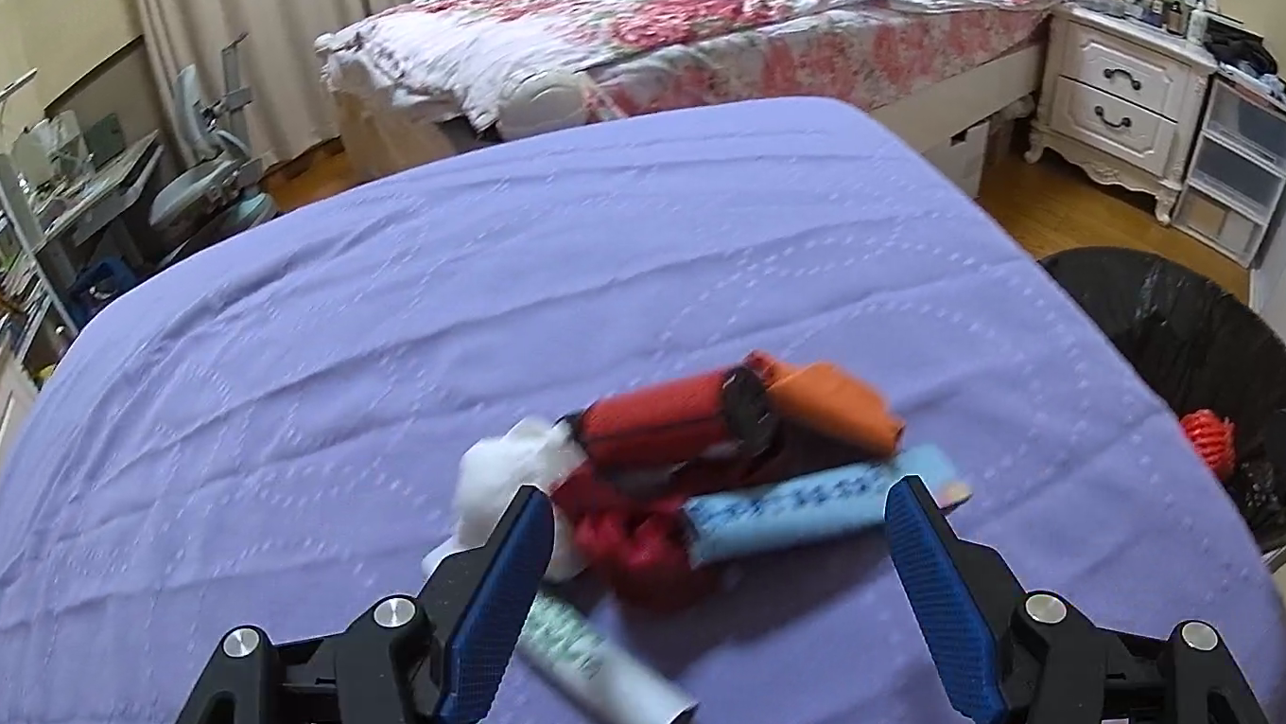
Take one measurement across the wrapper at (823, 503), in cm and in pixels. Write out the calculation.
Physical size ≈ 1.8 cm
Edges: (816, 472), (832, 539)
Size in the image = √((832 - 816)² + (539 - 472)²) = 69 px
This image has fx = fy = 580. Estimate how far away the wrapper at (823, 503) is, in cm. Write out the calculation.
Depth = focal length · physical size / size in the image = 580 · 1.8 / 69 = 15.1 cm
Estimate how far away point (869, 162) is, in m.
0.32
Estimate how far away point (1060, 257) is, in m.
0.37
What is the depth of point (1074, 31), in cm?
127.2
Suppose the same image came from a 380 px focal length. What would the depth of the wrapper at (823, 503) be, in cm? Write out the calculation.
Depth = focal length · physical size / size in the image = 380 · 1.8 / 69 = 9.9 cm
